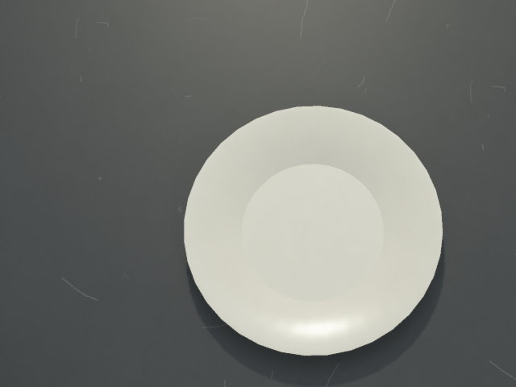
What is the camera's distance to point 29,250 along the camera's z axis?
0.611 meters

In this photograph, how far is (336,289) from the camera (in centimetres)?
58.7

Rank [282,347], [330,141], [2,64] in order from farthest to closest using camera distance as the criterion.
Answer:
[2,64], [330,141], [282,347]

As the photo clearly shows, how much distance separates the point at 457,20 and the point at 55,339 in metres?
0.315

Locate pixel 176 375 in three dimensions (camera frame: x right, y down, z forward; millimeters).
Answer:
(-47, 105, 583)

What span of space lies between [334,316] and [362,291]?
0.074 feet

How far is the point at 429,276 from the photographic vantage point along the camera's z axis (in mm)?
574

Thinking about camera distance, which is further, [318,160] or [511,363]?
[318,160]

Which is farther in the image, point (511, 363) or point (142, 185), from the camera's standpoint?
point (142, 185)

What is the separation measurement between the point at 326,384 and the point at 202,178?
14.0 cm

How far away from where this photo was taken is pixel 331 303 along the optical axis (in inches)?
22.97

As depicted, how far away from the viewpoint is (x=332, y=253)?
1.948 feet

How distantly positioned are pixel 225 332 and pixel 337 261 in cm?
7.7

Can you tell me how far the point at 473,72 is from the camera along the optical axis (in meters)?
0.626

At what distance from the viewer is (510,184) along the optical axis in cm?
60.3

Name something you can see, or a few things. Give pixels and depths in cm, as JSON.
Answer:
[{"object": "plate", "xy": [313, 230], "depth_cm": 59.8}]

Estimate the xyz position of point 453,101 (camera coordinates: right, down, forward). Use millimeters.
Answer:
(120, -57, 621)

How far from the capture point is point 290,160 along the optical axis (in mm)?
610
